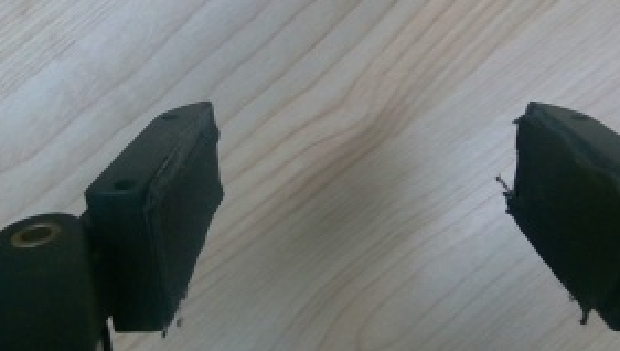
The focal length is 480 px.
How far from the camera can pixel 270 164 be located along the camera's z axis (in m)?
0.15

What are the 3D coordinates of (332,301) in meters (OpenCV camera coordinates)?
(0.007, 0.039, 0.152)

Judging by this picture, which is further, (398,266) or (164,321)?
(398,266)

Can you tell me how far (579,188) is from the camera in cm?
8.3

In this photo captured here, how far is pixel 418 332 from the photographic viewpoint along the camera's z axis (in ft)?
0.50

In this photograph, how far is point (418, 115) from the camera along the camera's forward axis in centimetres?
15.1

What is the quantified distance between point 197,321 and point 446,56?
0.378 ft

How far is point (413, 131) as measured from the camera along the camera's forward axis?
15.1 cm

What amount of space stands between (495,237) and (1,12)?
6.79 inches

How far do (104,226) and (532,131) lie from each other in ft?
0.27

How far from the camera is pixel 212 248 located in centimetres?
15.3

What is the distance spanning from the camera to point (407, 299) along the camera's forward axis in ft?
0.50

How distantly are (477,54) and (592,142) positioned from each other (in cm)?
7.6

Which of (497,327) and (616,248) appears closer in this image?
(616,248)

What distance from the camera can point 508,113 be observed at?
0.15 metres

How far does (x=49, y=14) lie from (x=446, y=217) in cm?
14.2

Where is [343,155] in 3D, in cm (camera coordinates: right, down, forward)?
(1.1, -0.6, 15.2)

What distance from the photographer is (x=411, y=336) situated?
15.2 centimetres

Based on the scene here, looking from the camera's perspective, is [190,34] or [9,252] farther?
[190,34]

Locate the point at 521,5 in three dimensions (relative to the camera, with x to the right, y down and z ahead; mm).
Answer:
(70, -56, 150)

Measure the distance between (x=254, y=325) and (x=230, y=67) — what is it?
81 millimetres
